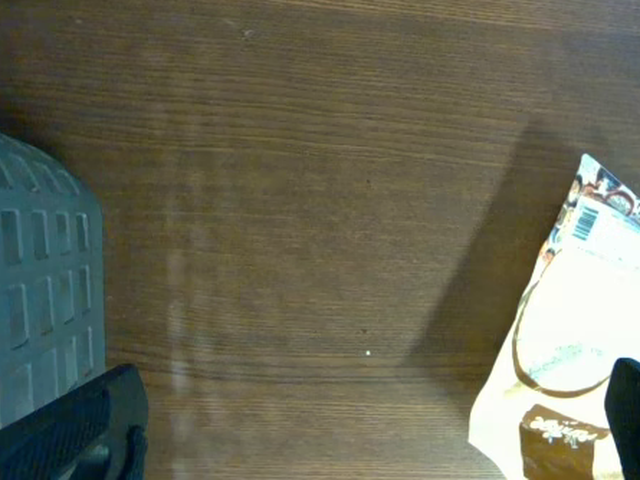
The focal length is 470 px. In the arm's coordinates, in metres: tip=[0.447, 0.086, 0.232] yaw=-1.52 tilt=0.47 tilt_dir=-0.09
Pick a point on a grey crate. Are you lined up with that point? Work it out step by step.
Grey crate: at (9, 213)
Spot straight below the gripper: (355, 271)
Gap right in the picture ≈ -0.161 m
Gap up in the picture ≈ 0.037 m
Picture right, in the arm's axes = (cos(yaw), sin(yaw)) = (cos(-1.52), sin(-1.52)) = (0.051, -0.999)
Picture up, in the arm's axes = (-sin(yaw), cos(yaw)) = (0.999, 0.051)
Move = gap right × picture right + gap up × picture up = -0.161 × (0.051, -0.999) + 0.037 × (0.999, 0.051) = (0.029, 0.163) m
Target = tip + move = (0.447, 0.086) + (0.029, 0.163) = (0.476, 0.249) m
Distance to move = √(0.029² + 0.163²) = 0.166 m
Lined up (within 0.02 m)? 0.166 ≥ 0.02, so no
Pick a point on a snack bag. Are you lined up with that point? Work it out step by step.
Snack bag: at (626, 283)
Spot straight below the gripper: (355, 271)
Gap right in the picture ≈ 0.183 m
Gap up in the picture ≈ -0.005 m
Picture right, in the arm's axes = (cos(yaw), sin(yaw)) = (cos(-1.52), sin(-1.52)) = (0.051, -0.999)
Picture up, in the arm's axes = (-sin(yaw), cos(yaw)) = (0.999, 0.051)
Move = gap right × picture right + gap up × picture up = 0.183 × (0.051, -0.999) + (-0.005) × (0.999, 0.051) = (0.004, -0.183) m
Target = tip + move = (0.447, 0.086) + (0.004, -0.183) = (0.451, -0.097) m
Distance to move = √(0.004² + (-0.183)²) = 0.183 m
Lined up (within 0.02 m)? 0.183 ≥ 0.02, so no
